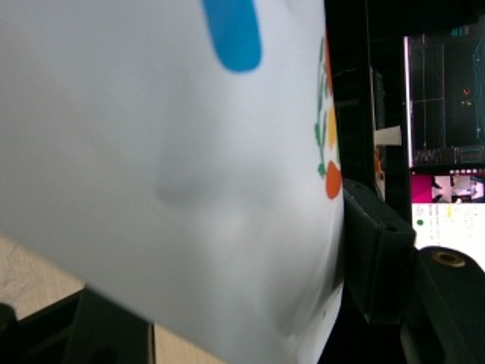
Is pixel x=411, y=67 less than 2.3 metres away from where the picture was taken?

Yes

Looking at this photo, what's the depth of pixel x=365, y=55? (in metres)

1.441 metres

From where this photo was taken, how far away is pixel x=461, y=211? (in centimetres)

192.8 centimetres

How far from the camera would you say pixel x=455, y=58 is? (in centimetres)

173.1 centimetres

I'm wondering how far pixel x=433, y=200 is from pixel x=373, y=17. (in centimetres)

111.0 centimetres

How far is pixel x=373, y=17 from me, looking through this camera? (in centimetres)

152.3 centimetres

